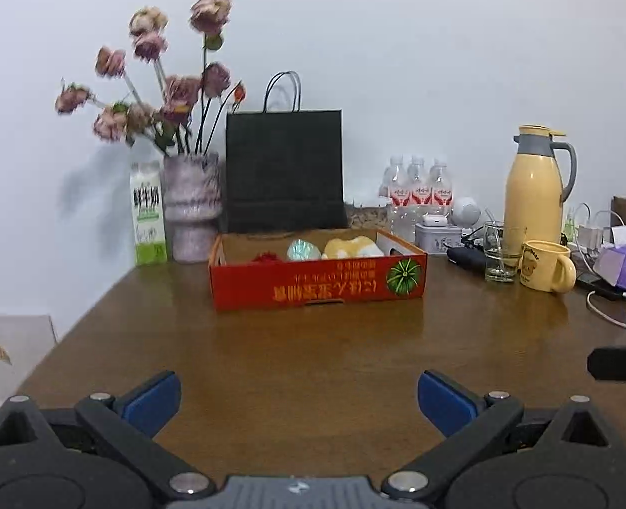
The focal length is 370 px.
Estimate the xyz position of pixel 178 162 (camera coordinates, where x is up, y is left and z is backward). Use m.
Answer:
(0.201, 0.284, -0.746)

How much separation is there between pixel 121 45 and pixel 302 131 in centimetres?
53.7

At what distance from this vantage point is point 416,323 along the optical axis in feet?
1.60

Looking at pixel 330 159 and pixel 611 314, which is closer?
pixel 611 314

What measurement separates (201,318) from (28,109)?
0.84m

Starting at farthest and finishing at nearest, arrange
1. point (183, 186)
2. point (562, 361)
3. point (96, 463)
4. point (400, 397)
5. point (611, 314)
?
point (183, 186) > point (611, 314) > point (562, 361) > point (400, 397) > point (96, 463)

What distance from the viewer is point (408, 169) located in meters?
0.92

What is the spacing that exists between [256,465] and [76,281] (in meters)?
0.89

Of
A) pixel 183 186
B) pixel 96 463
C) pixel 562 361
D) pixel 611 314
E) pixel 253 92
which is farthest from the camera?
pixel 253 92

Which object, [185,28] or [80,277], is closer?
[185,28]

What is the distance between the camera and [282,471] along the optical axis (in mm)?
238

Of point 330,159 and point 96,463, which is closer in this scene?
point 96,463

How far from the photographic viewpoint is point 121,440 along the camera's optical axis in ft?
0.22

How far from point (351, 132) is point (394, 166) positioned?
13.7cm

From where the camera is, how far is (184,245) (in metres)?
0.80

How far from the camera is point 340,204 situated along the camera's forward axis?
0.82 m

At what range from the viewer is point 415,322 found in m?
0.49

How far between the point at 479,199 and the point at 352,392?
0.82 m

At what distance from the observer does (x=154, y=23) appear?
58.2 centimetres

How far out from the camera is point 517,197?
0.71 meters

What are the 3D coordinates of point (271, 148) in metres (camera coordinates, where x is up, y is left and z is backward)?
(0.230, 0.089, -0.780)

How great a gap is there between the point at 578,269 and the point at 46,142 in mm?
1352

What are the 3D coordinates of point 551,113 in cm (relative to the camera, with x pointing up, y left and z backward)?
(45.5, -74.7, -94.1)
